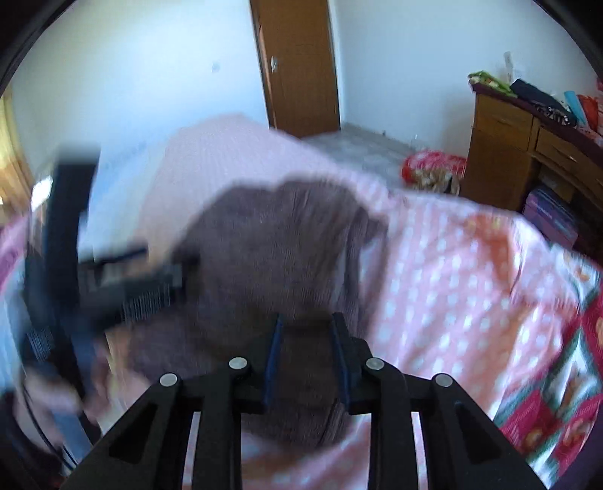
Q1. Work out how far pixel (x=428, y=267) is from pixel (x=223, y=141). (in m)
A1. About 0.728 m.

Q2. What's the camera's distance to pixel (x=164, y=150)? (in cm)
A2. About 80.0 cm.

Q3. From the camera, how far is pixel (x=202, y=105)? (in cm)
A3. About 176.1 cm.

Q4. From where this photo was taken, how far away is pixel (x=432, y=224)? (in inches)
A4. About 9.0 in.

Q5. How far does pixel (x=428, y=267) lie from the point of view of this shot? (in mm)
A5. About 195 mm.

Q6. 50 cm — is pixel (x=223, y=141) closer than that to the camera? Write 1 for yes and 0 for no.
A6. 0

